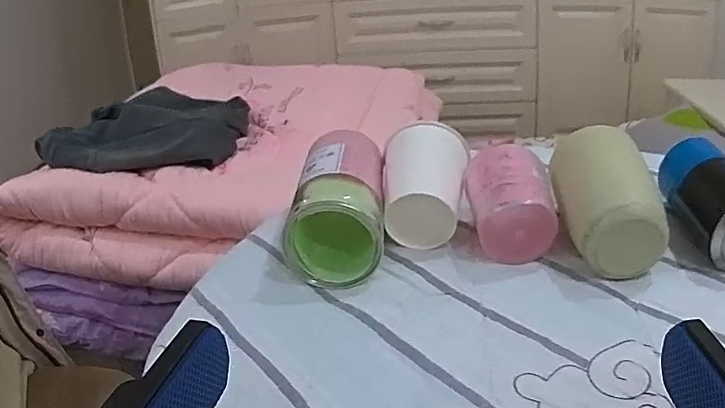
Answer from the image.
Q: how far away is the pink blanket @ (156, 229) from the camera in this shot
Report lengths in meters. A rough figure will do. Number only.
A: 0.84
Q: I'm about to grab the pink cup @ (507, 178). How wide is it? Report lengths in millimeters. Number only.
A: 56
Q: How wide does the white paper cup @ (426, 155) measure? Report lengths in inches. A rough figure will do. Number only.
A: 2
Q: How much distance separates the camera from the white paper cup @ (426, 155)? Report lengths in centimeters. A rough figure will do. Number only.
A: 40
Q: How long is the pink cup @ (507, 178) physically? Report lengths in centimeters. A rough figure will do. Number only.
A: 9
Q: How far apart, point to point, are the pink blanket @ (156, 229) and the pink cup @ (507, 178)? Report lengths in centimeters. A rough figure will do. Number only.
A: 74
